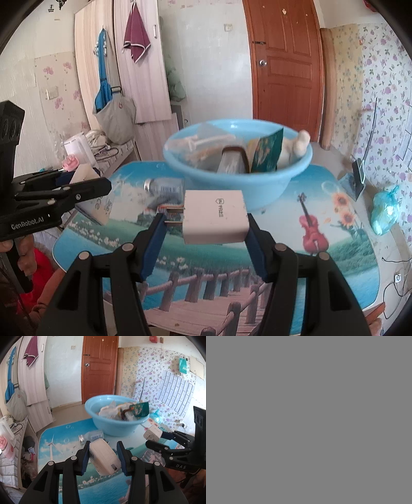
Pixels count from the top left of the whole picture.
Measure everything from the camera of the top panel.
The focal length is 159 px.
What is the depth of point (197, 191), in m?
0.12
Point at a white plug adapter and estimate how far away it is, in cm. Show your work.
Position in the image: (214, 217)
Edges: (183, 217), (247, 217)
Apparent span = 247 - 183 = 64 px
Physical span ≈ 4.3 cm
Depth = focal length · physical span / apparent span = 159 · 4.3 / 64 = 10.7 cm
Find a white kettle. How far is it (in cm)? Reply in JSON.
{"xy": [77, 152], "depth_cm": 55.2}
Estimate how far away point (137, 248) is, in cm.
7.4
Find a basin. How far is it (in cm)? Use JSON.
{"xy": [258, 196], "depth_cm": 20.7}
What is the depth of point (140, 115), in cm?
95.7
